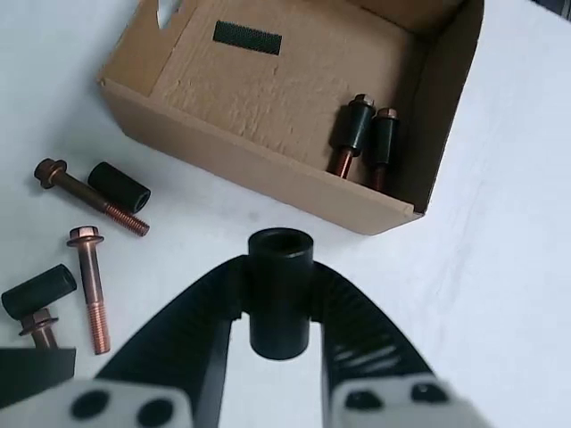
Operator: Which would the camera see as farther away: point x=460, y=173 or the black sleeve at x=281, y=255?
Options: the black sleeve at x=281, y=255 | point x=460, y=173
Robot: point x=460, y=173
Operator: In terms of depth, which comes first from the camera: point x=354, y=373 or the open cardboard box at x=268, y=165?
Options: point x=354, y=373 | the open cardboard box at x=268, y=165
Robot: point x=354, y=373
Operator: Could you estimate how far point x=440, y=283 is from the camera?
Options: 11 inches | 55 inches | 5 inches | 25 inches
Robot: 11 inches
Operator: If I'm looking through this camera, how far away is point x=188, y=193?
Options: 1 inch | 3 inches | 5 inches | 11 inches
Robot: 11 inches
Operator: Estimate the real-world distance between the open cardboard box at x=268, y=165 and point x=188, y=193.
Robot: 3 inches
Operator: In this photo, does point x=434, y=86 lie less than 8 inches from the point the shot was taken from?
Options: No | Yes
Robot: No
Operator: Estimate how far from the lens point x=435, y=176 is.
Options: 3 inches | 6 inches | 9 inches | 5 inches
Robot: 9 inches
